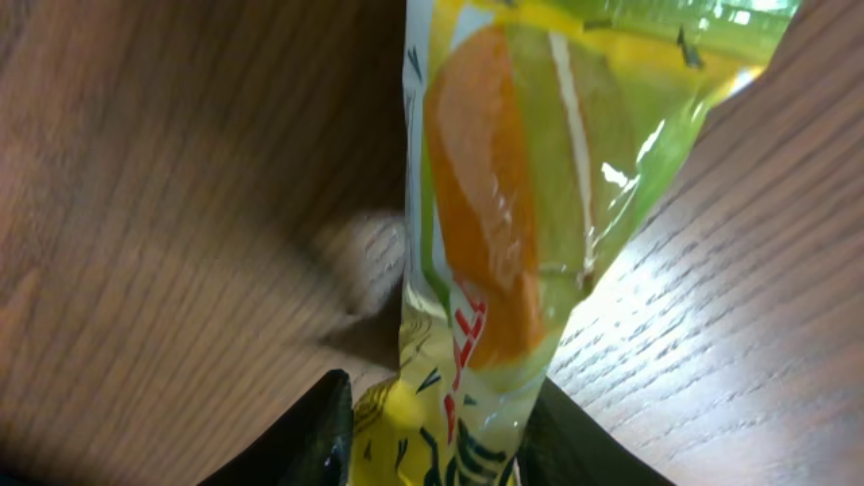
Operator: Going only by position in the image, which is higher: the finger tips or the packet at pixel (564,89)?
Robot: The packet at pixel (564,89).
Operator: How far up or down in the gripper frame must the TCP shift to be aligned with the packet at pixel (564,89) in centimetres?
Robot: Up: 6.5 centimetres.
